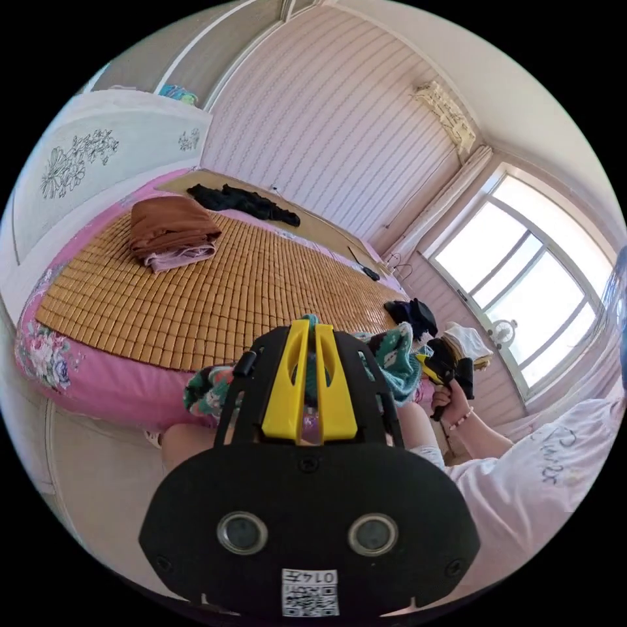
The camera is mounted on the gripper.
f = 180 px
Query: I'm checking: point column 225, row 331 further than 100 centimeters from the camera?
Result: No.
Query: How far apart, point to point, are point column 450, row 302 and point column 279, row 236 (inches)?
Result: 78.3
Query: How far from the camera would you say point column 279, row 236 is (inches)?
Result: 38.5
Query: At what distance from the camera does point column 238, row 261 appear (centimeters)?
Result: 63.6
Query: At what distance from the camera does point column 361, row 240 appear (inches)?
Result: 86.3
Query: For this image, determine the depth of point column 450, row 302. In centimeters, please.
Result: 180.9
